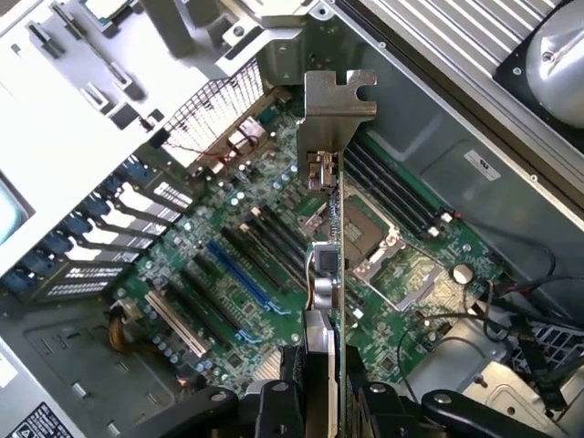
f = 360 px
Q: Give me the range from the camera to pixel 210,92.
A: The distance between the lens and pixel 210,92 is 27.5 centimeters.
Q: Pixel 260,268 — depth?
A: The estimated depth of pixel 260,268 from the camera is 37.3 centimeters.
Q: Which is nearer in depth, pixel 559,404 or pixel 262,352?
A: Measured from the camera, the closer of pixel 559,404 and pixel 262,352 is pixel 559,404.
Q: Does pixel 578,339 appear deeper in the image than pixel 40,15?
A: No.
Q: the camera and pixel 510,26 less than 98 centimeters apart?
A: Yes.
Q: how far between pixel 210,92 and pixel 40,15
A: The 3D distance between pixel 210,92 and pixel 40,15 comes to 35.7 centimeters.
